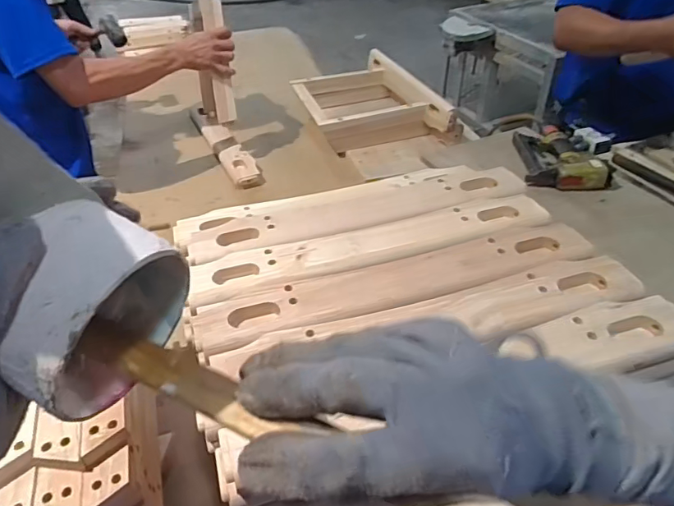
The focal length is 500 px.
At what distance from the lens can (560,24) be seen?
1.21 m

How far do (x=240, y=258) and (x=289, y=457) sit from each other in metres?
0.48

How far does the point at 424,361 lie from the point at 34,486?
0.47 meters

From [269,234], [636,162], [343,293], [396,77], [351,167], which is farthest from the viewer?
[396,77]

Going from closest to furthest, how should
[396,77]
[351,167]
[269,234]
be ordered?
[269,234] < [351,167] < [396,77]

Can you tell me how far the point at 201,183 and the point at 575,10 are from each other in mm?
932

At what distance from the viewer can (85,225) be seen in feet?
0.65

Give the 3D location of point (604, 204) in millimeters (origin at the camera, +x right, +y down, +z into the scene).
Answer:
(458, -86, 889)

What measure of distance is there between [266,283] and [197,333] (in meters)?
0.10

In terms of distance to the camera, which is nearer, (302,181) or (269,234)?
(269,234)

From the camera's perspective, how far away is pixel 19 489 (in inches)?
18.93

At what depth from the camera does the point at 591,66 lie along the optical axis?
1265 mm

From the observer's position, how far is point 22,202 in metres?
0.18

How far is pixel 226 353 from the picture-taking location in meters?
0.53

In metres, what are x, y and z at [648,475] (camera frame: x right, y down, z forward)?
(0.137, 0.098, 0.235)

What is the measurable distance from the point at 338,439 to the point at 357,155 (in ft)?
3.79

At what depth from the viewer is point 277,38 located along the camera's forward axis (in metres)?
1.98

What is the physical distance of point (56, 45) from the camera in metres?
0.94

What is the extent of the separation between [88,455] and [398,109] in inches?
41.95

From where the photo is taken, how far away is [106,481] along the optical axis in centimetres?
48.5

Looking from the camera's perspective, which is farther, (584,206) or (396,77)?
(396,77)

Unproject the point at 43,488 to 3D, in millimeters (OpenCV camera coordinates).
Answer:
(-286, 227, 481)
